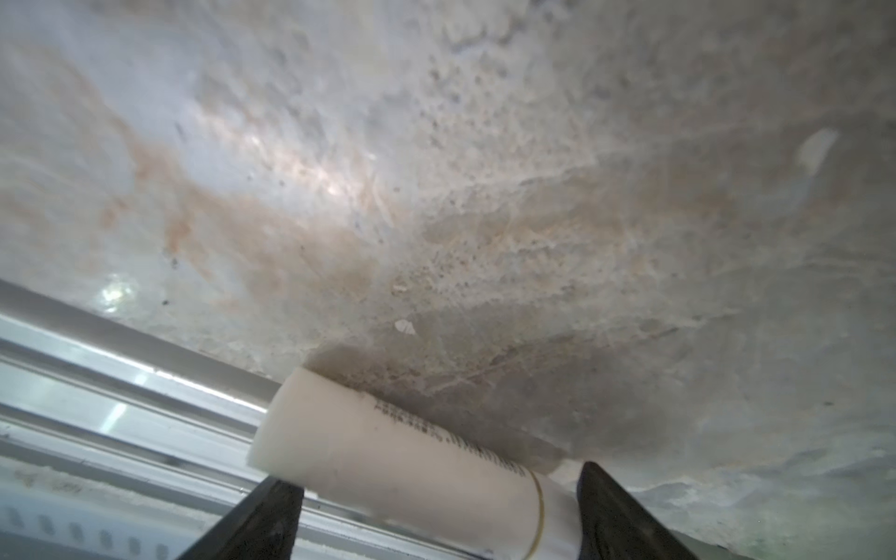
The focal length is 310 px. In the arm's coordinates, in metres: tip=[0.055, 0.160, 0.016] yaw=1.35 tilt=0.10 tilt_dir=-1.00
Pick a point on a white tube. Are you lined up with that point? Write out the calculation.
White tube: pixel (397, 451)
Where the gripper would land: (430, 449)
Error right in the image ≈ -0.007 m
Error up in the image ≈ 0.024 m
Image right, in the arm's axes = (cos(yaw), sin(yaw)) = (cos(1.35), sin(1.35)) = (0.219, 0.976)
Image up, in the arm's axes = (-sin(yaw), cos(yaw)) = (-0.976, 0.219)
Move = error right * image right + error up * image up = -0.007 * (0.219, 0.976) + 0.024 * (-0.976, 0.219) = (-0.025, -0.002) m
Target = tip + move = (0.055, 0.160) + (-0.025, -0.002) = (0.030, 0.158) m
Length of the move = sqrt((-0.025)^2 + (-0.002)^2) = 0.025 m
Lined up (within 0.02 m)? 0.025 >= 0.02, so no
